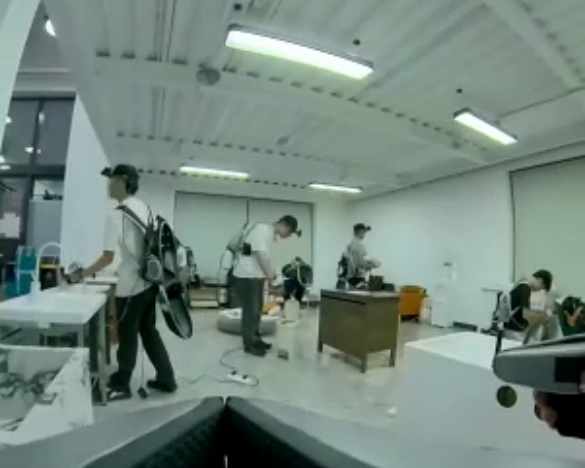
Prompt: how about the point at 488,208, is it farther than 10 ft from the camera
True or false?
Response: True.

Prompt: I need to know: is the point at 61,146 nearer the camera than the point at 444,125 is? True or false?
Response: False.

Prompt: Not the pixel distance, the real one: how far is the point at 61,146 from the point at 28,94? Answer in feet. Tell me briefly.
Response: Straight line: 4.7 ft.

